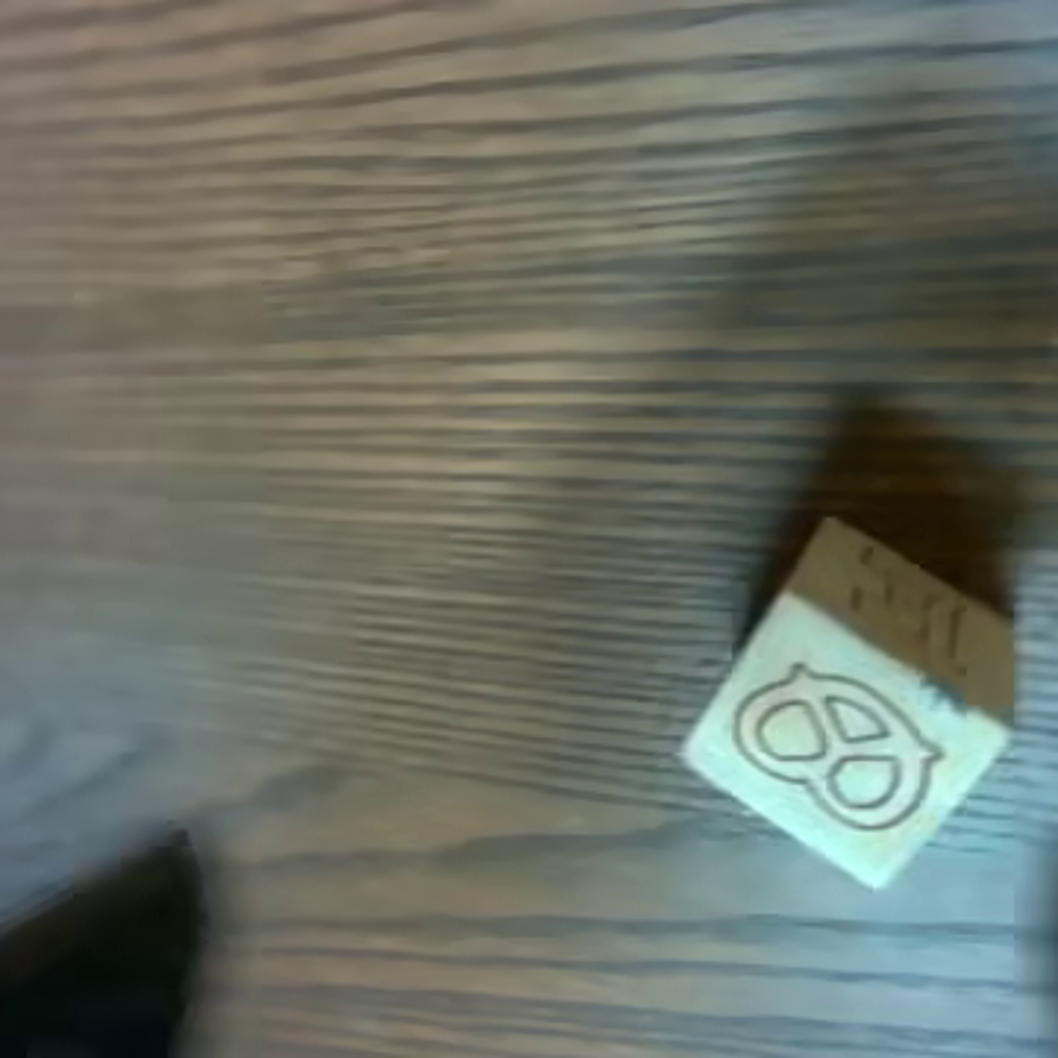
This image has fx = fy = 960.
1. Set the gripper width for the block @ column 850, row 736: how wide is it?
2.9 cm
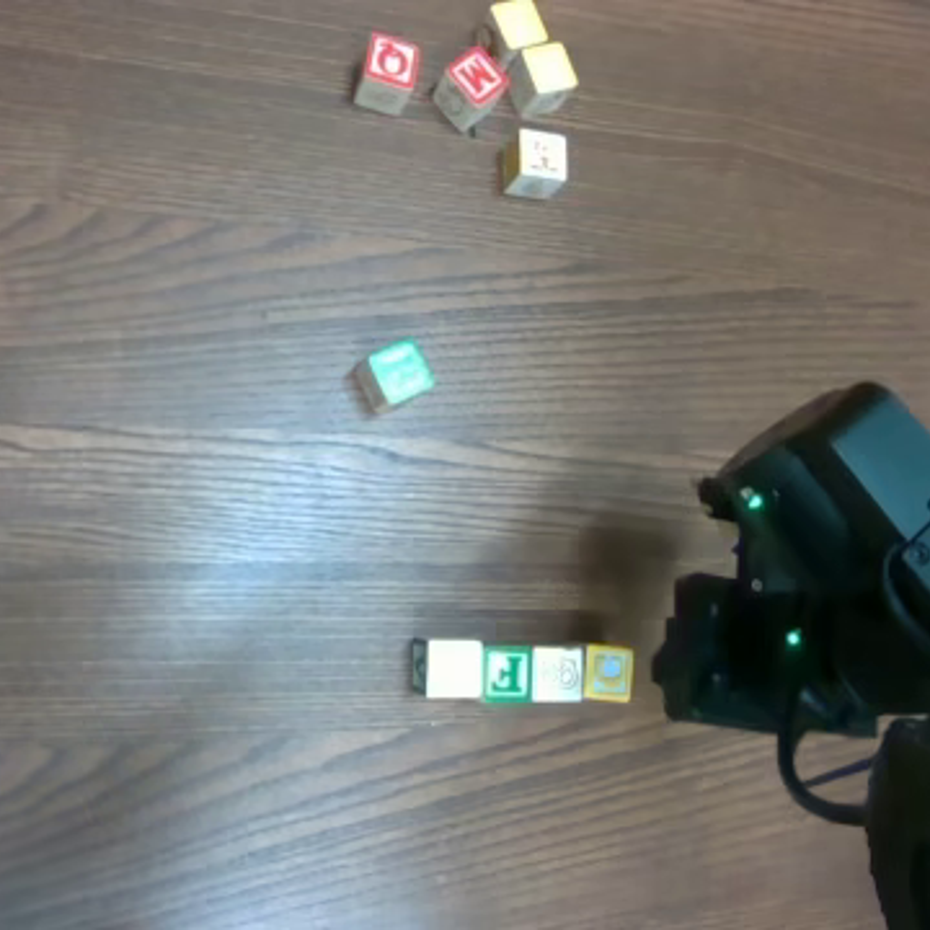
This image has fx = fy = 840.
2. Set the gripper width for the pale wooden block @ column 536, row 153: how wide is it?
3.9 cm
